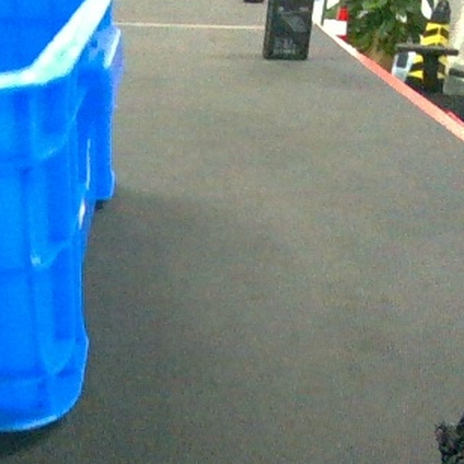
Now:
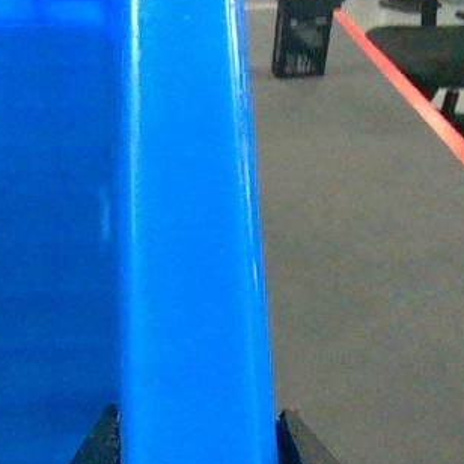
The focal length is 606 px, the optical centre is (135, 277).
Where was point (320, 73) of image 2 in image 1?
[303, 57]
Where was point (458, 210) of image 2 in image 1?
[406, 125]
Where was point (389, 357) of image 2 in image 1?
[321, 179]
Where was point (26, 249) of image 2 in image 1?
out of view
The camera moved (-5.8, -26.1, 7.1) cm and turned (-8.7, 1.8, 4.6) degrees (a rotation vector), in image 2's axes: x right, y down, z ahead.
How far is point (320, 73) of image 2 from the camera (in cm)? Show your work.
Same point in image 1: (303, 57)
Lens distortion: small
With the camera's turn undone = (303, 57) rotated by (8.7, -1.8, -4.6) degrees = (271, -65)
Shift in y = -65 - 73 = -138 px
Pixels from centre = -65 - 277 = -342 px
Depth = (focal length · move down - pixels from centre · move ahead) / shift = (606 · (-26.1) - (-342) · 7.1) / (-138) = (-15816.6 - (-2428.2)) / (-138) = -13388.4 / (-138) = 97.0 cm
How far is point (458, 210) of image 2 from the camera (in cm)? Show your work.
Same point in image 1: (406, 125)
Lens distortion: small
With the camera's turn undone = (406, 125) rotated by (8.7, -1.8, -4.6) degrees = (380, 4)
Shift in y = 4 - 210 = -206 px
Pixels from centre = 4 - 277 = -273 px
Depth = (focal length · move down - pixels from centre · move ahead) / shift = (606 · (-26.1) - (-273) · 7.1) / (-206) = (-15816.6 - (-1938.3)) / (-206) = -13878.3 / (-206) = 67.4 cm
